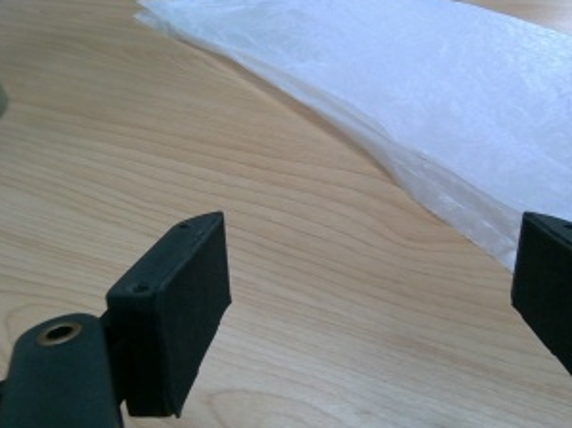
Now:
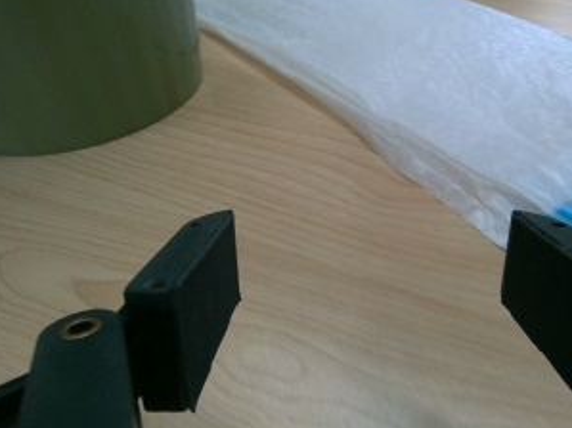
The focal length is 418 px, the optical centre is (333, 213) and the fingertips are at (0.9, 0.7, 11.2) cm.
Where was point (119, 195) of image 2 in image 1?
[132, 243]
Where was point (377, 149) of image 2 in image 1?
[401, 183]
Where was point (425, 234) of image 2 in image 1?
[456, 281]
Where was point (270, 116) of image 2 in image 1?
[286, 148]
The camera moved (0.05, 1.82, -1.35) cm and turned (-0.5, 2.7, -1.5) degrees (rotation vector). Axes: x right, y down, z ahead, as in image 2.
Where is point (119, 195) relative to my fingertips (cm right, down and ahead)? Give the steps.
Match in image 1: (132, 243)
Lens distortion: small
With the camera's turn undone = (132, 243) rotated by (0.5, -2.7, 1.5) degrees = (107, 234)
Parallax in y = 234 − 195 = 39 px
Pixels from centre = 234 − 213 = 21 px
Depth = (focal length × move down − pixels from centre × move ahead) ÷ parallax = (418 × 1.82 − 21 × (-1.35)) ÷ 39 = (760.76 − (-28.35)) ÷ 39 = 789.11 ÷ 39 = 20.2 cm
Right of the camera = (x − centre x) × depth ÷ focal length = (119 − 333) × 20.2 ÷ 418 = -10.3 cm
Down from the camera = (y − centre y) × depth ÷ focal length = (195 − 213) × 20.2 ÷ 418 = -0.9 cm
Offset = (right, down, depth) − fingertips = (-10.3, -0.9, 20.2) − (0.9, 0.7, 11.2) = (-11.2, -1.6, 9.0) cm
Between the fingers? no
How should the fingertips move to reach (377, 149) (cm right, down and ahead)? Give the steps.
Match in image 1: (401, 183)
Lens distortion: small
With the camera's turn undone = (401, 183) rotated by (0.5, -2.7, 1.5) degrees = (382, 181)
Parallax in y = 181 − 149 = 32 px
Pixels from centre = 181 − 213 = -32 px
Depth = (focal length × move down − pixels from centre × move ahead) ÷ parallax = (418 × 1.82 − (-32) × (-1.35)) ÷ 32 = (760.76 − 43.2) ÷ 32 = 717.56 ÷ 32 = 22.4 cm
Right of the camera = (x − centre x) × depth ÷ focal length = (377 − 333) × 22.4 ÷ 418 = 2.4 cm
Down from the camera = (y − centre y) × depth ÷ focal length = (149 − 213) × 22.4 ÷ 418 = -3.4 cm
Offset = (right, down, depth) − fingertips = (2.4, -3.4, 22.4) − (0.9, 0.7, 11.2) = (1.5, -4.1, 11.2) cm
Between the fingers? no
